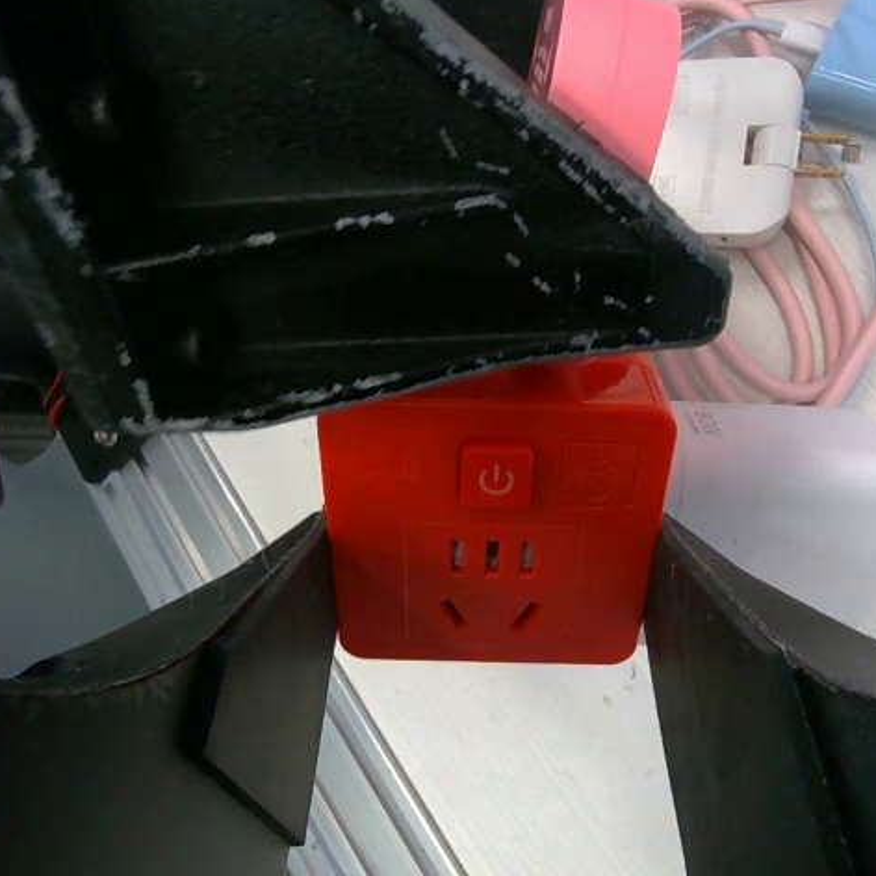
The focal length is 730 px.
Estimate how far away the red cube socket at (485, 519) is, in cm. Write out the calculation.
Actual span ≈ 5.7 cm
Opposite edges: (329, 533), (660, 505)
Span in the image = sqrt((660 - 329)^2 + (533 - 505)^2) = 332 px
Depth = focal length * actual span / span in the image = 730 * 5.7 / 332 = 12.5 cm
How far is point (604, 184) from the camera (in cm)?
8.7
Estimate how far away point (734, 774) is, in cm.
8.8
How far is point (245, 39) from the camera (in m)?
0.076
